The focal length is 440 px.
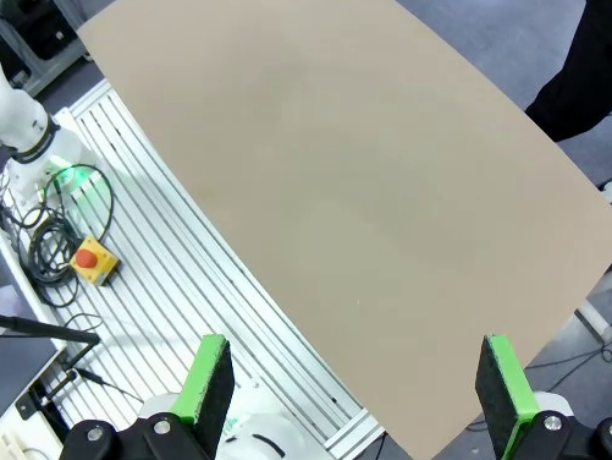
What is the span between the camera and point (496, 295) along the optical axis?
0.693 metres

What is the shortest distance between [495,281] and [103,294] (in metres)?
0.779

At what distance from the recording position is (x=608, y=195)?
1.233 metres

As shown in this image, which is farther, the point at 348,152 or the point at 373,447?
the point at 373,447

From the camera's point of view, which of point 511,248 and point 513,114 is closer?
point 511,248

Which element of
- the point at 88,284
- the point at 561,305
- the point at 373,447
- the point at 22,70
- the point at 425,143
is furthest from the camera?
the point at 22,70

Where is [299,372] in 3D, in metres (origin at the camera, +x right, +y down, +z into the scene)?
(-0.014, 0.268, 0.810)

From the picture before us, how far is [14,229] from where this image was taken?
36.34 inches

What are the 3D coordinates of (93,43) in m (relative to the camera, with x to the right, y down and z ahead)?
(-0.512, -0.437, 0.908)

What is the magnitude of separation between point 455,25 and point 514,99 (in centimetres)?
49.0

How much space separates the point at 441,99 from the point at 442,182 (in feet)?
0.577

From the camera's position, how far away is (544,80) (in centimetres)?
181.1

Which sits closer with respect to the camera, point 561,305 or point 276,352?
point 561,305

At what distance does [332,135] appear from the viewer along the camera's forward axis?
793mm

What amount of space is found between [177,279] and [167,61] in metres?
0.456

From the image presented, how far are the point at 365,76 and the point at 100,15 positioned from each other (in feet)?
2.244

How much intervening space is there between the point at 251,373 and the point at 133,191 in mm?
472

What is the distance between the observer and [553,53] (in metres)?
1.856

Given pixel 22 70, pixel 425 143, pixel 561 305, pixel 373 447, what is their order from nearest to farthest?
1. pixel 561 305
2. pixel 425 143
3. pixel 373 447
4. pixel 22 70

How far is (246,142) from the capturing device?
80.0cm

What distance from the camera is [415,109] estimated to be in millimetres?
799

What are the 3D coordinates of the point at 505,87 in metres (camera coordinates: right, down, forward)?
(0.897, -0.653, 1.808)

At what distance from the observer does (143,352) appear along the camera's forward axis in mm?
843
